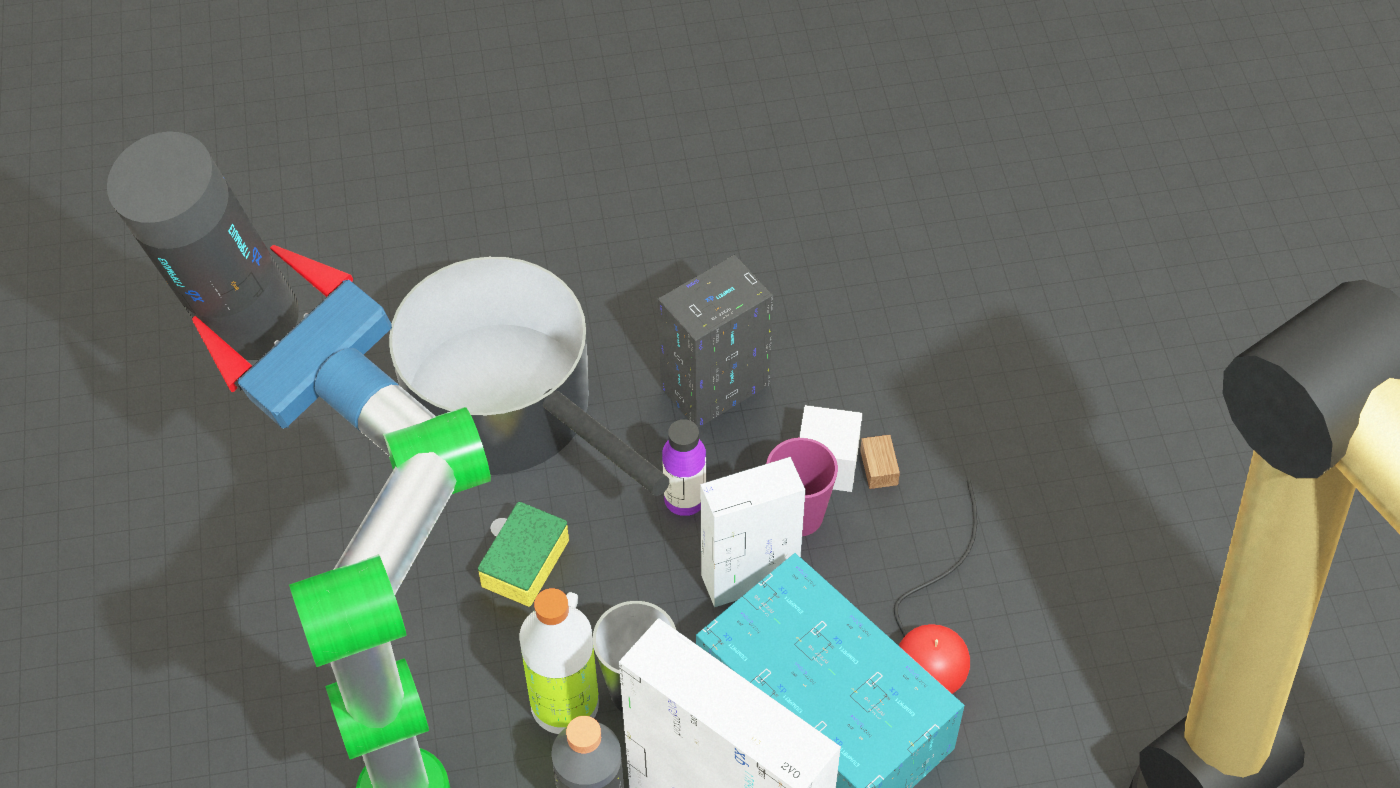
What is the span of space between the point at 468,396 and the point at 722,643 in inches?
17.46

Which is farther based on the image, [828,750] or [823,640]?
[823,640]

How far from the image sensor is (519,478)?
6.897 feet

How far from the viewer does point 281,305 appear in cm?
180.5

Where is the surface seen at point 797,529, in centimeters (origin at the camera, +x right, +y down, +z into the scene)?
(9.3, 13.0, 194.6)

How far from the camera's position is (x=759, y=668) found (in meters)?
1.87

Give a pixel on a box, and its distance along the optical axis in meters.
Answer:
(837,676), 1.866 meters

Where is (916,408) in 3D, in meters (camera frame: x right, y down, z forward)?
(0.229, 0.015, 2.149)

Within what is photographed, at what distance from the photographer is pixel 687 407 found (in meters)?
2.12

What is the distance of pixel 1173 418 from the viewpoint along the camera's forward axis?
2.14 meters

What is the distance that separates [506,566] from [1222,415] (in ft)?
2.52

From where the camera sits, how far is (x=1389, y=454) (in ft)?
4.33

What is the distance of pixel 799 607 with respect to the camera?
1.91 metres

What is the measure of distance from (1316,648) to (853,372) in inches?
21.64

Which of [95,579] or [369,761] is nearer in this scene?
[369,761]

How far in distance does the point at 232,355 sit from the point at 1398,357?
94.8 centimetres

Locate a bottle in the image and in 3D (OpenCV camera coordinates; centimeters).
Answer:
[684, 468], at (-1.5, 7.3, 200.4)

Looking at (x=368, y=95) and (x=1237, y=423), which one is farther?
(x=368, y=95)

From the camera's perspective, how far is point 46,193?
2324 millimetres
